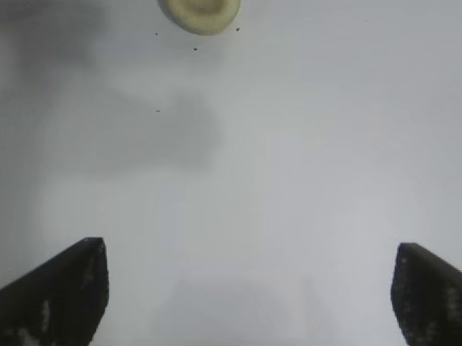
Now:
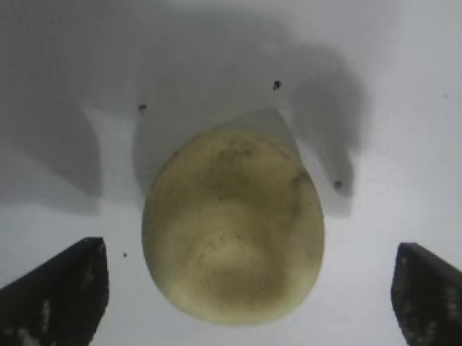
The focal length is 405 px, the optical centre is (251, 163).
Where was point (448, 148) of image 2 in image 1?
out of view
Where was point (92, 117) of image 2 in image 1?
out of view
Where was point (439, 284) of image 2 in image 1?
on the gripper
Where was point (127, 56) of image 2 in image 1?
out of view
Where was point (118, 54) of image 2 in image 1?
out of view
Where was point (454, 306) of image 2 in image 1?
on the gripper
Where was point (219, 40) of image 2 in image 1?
out of view
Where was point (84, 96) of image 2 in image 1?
out of view
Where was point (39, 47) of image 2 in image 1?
out of view
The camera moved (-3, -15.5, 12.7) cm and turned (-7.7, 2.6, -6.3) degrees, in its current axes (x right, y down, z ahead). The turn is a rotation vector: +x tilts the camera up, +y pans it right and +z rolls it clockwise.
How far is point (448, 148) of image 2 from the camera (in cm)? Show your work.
Same point in image 1: out of view, so can't triangulate
Depth by eye ≈ 13.1 cm
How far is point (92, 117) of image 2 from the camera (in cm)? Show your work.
Same point in image 1: out of view, so can't triangulate
Depth by eye ≈ 12.4 cm
